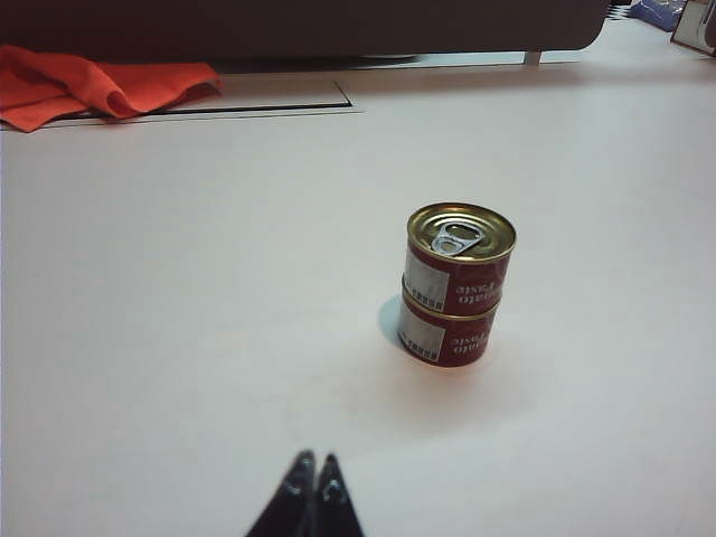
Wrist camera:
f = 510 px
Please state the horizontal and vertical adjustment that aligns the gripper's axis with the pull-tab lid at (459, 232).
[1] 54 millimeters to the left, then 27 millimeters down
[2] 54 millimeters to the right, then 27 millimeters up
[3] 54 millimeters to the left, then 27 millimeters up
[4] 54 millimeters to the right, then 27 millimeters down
[4]
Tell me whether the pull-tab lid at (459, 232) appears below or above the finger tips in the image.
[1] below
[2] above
[2]
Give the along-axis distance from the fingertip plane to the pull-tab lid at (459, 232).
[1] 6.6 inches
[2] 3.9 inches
[1]
